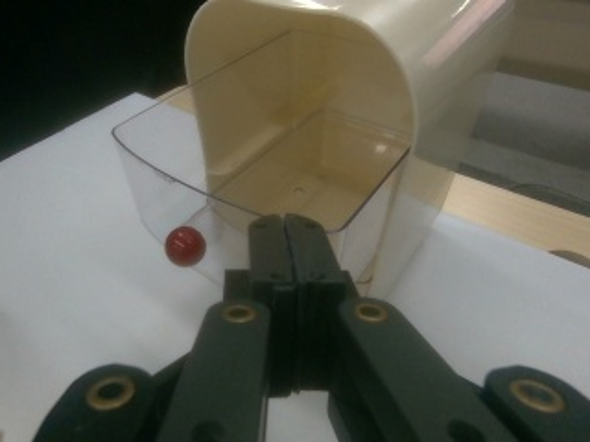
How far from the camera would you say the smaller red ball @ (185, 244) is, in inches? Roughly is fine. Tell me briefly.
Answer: 6 inches from the camera.
